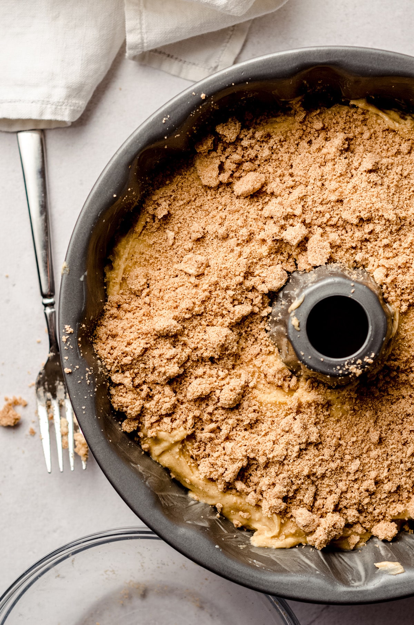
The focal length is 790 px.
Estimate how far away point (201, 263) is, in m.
0.356
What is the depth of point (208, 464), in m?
0.354
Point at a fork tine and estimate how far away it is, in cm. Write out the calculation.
Position in the image: (43, 427)
Edges: (39, 388), (49, 472)
Size in the image = √((49 − 39)² + (472 − 388)²) = 85 px
True size ≈ 4.3 cm
Distance from the camera = focal length × true size / size in the image = 790 × 4.3 / 85 = 40.0 cm
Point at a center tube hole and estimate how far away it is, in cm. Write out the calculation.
Position in the image: (337, 326)
Edges: (331, 357), (344, 295)
Size in the image = √((344 − 331)² + (357 − 295)²) = 63 px
True size ≈ 3.0 cm
Distance from the camera = focal length × true size / size in the image = 790 × 3.0 / 63 = 37.6 cm
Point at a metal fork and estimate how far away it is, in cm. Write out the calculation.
Position in the image: (45, 272)
Edges: (30, 130), (62, 470)
Size in the image = √((62 − 30)² + (470 − 130)²) = 342 px
True size ≈ 17.6 cm
Distance from the camera = focal length × true size / size in the image = 790 × 17.6 / 342 = 40.7 cm
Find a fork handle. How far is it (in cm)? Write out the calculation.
Position in the image: (40, 218)
Edges: (29, 130), (53, 349)
Size in the image = √((53 − 29)² + (349 − 130)²) = 220 px
True size ≈ 11.4 cm
Distance from the camera = focal length × true size / size in the image = 790 × 11.4 / 220 = 40.9 cm
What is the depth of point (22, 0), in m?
0.400
